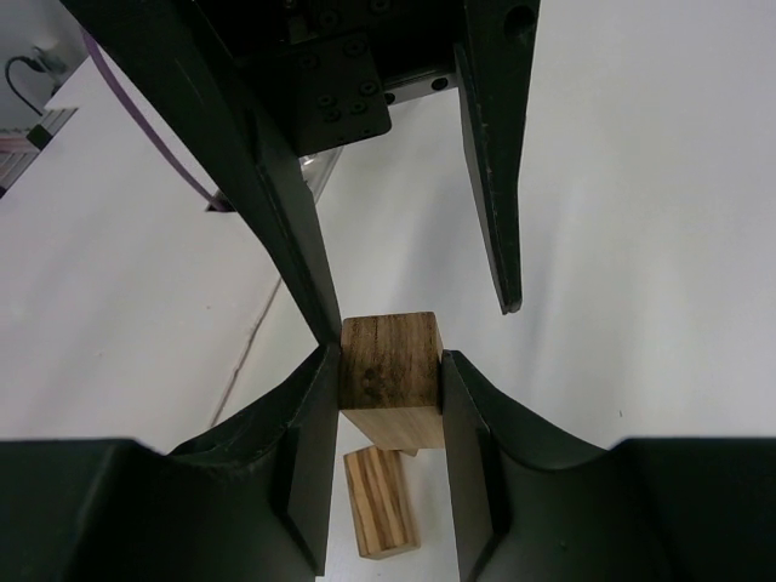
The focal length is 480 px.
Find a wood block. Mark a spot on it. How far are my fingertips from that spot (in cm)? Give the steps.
Where the fingertips would meet: pixel (387, 366), depth ≈ 14.9 cm
Wood block: pixel (383, 520), depth ≈ 26.9 cm
Ahead = object depth - fingertip depth = 26.9 - 14.9 = 12.0 cm
Right of the fingertips ≈ -0.5 cm
Down from the fingertips ≈ 10.5 cm
Straight-line distance = √(ahead² + right² + down²) = √(12.0² + (-0.5)² + 10.5²) = 16.0 cm
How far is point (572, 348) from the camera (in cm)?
32.0
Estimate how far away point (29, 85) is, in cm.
96.6
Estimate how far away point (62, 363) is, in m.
0.45
